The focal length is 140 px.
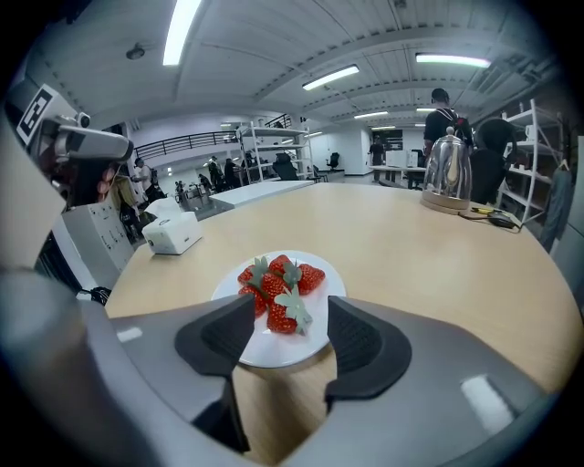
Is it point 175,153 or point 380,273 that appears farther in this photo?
point 175,153

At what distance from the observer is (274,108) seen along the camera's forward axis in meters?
3.228

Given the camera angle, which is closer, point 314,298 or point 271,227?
point 314,298

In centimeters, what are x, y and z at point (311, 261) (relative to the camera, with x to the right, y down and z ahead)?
(2.6, 4.3, 18.0)

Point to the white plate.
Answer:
[328,293]

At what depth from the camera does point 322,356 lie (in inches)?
3.41

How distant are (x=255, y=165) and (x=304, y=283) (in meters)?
3.623

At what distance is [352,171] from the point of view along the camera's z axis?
5190 millimetres

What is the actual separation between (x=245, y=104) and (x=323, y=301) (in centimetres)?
432.3

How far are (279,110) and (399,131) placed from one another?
4452 mm

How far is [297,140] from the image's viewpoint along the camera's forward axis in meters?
3.879

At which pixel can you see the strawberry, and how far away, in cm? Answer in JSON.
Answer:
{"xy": [281, 316], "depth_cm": 10.7}

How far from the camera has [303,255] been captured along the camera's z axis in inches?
7.52

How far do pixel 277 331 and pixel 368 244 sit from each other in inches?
7.40

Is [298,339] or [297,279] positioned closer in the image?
[298,339]

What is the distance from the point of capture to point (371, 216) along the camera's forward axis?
0.307 m

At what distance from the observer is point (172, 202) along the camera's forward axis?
264 millimetres

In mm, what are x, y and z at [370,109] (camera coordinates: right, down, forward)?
(2782, -4269, 3644)

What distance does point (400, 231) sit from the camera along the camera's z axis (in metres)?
0.230
